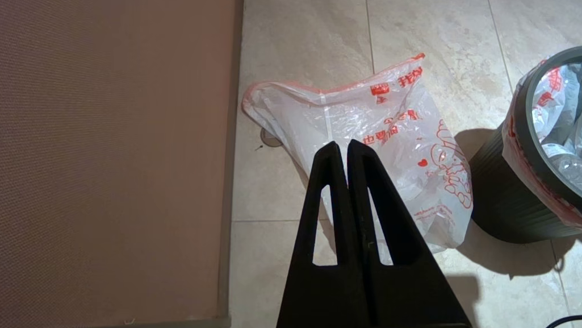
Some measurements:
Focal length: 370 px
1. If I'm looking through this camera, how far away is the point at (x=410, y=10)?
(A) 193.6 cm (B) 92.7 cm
(B)
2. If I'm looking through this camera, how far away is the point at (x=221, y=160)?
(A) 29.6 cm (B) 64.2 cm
(B)
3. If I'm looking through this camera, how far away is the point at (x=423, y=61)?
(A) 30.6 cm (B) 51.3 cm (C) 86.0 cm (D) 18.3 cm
(C)
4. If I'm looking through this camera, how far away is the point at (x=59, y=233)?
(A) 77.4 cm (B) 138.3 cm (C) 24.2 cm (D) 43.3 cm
(C)
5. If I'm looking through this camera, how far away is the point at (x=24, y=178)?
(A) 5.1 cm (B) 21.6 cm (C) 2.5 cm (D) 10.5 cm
(B)
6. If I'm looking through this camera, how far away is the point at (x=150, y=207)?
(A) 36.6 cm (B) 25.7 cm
(A)
